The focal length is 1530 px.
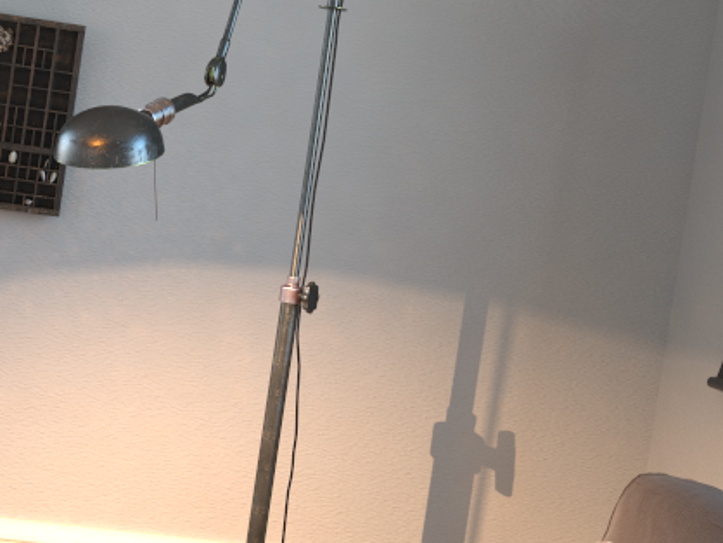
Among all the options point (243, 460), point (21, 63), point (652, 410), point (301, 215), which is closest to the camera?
point (301, 215)

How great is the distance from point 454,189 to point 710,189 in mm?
570

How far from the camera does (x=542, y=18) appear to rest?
3.53 m

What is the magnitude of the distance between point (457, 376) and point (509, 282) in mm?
244

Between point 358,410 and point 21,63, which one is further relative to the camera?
point 358,410

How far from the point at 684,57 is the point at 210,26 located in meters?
1.10

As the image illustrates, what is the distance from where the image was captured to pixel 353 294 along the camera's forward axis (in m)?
3.49

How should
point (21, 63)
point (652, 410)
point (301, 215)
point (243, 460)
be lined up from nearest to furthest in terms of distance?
point (301, 215)
point (21, 63)
point (243, 460)
point (652, 410)

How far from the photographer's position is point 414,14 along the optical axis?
3.46m

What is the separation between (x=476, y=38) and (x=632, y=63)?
0.37 m

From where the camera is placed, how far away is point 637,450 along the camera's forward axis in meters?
3.69

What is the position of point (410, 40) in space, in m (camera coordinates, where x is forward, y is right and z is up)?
(3.46, 0.11, 0.52)

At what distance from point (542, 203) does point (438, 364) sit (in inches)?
17.2

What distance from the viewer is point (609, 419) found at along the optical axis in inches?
144

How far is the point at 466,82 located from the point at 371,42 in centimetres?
24

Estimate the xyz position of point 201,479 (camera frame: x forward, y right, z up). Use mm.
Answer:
(3440, -359, -467)

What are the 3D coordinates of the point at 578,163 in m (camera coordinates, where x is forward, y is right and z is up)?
(3.59, 0.49, 0.25)

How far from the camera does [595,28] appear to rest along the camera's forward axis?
3.56 meters

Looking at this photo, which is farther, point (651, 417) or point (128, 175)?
point (651, 417)

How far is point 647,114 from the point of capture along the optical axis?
362cm

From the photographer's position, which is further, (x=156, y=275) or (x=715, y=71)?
(x=715, y=71)

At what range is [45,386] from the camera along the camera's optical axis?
333 cm

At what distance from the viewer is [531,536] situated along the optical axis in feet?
12.0
